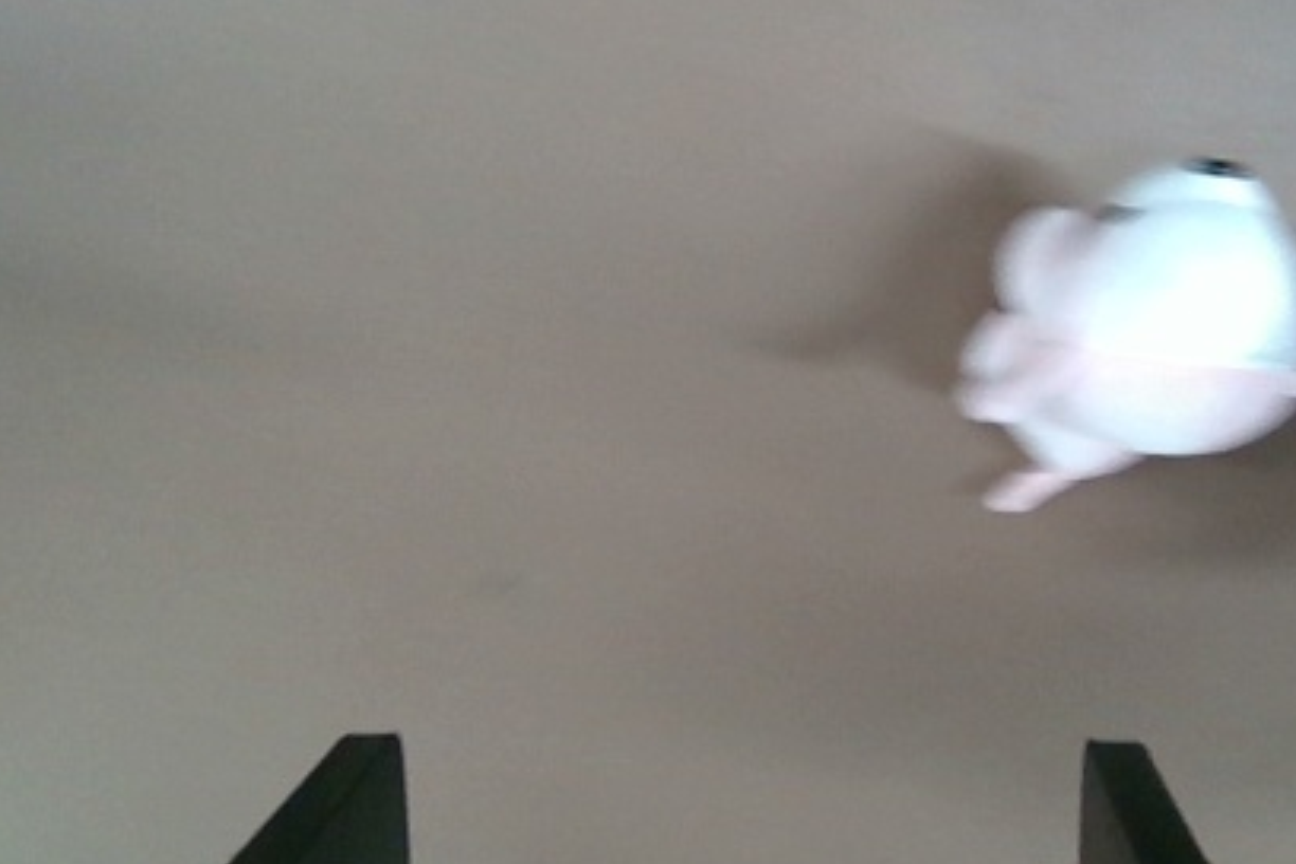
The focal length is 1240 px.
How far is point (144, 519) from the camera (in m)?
0.56
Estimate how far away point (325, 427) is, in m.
0.56
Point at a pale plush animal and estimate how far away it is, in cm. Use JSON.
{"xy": [1161, 325], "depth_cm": 42.2}
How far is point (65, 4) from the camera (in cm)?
50.8
